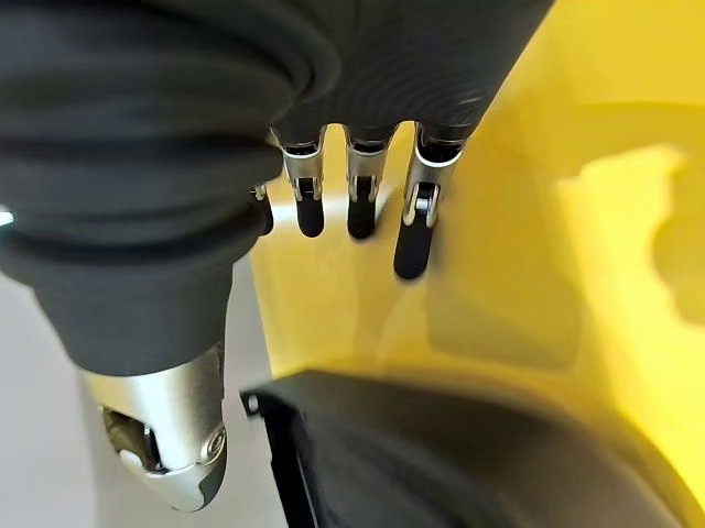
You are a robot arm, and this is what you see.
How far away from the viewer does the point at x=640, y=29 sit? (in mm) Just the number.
124
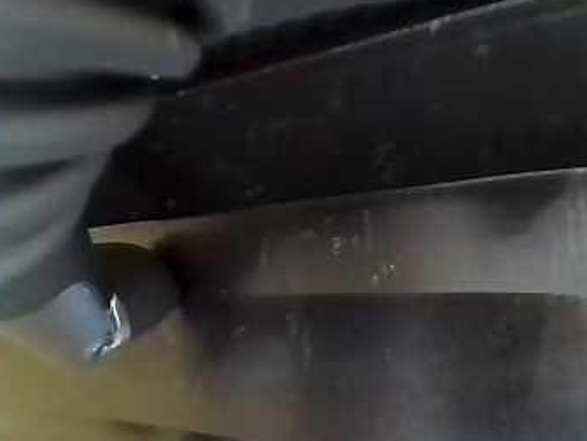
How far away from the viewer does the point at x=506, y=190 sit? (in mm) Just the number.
108
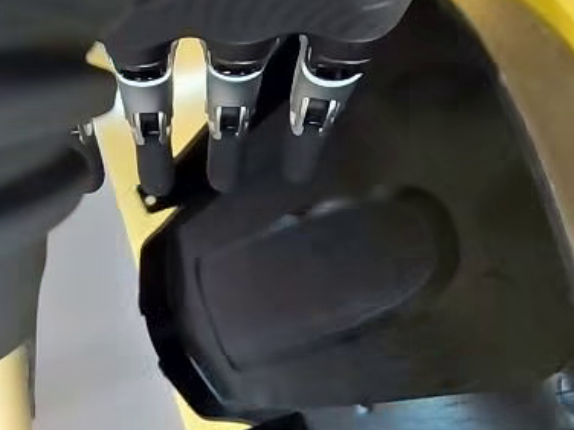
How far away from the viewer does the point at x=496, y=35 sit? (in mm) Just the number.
160
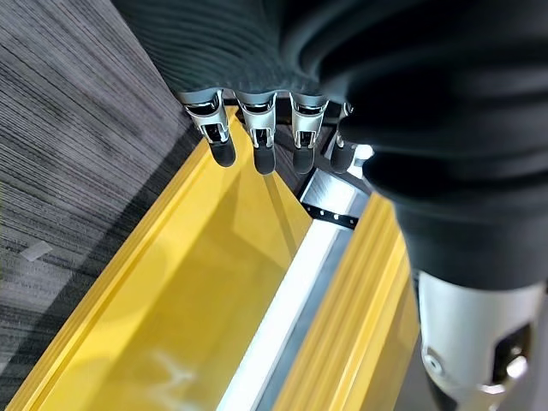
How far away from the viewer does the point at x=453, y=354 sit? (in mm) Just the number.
69
